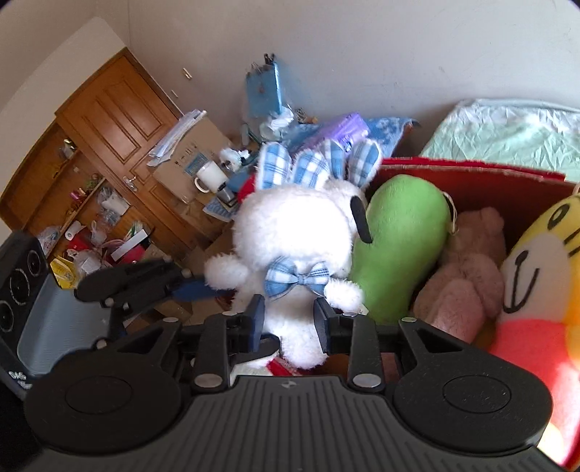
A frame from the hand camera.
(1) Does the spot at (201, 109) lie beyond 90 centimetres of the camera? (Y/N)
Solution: Y
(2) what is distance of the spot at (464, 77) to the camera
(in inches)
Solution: It's roughly 15.6 inches from the lens.
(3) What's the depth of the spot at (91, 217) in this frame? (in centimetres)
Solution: It's 201.6 centimetres away.
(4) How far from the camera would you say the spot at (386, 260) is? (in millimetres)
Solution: Approximately 183 millimetres.
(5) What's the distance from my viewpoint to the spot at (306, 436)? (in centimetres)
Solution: The spot at (306, 436) sits about 4.1 centimetres away.
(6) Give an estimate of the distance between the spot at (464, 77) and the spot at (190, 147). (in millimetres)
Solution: Roughly 1051 millimetres.
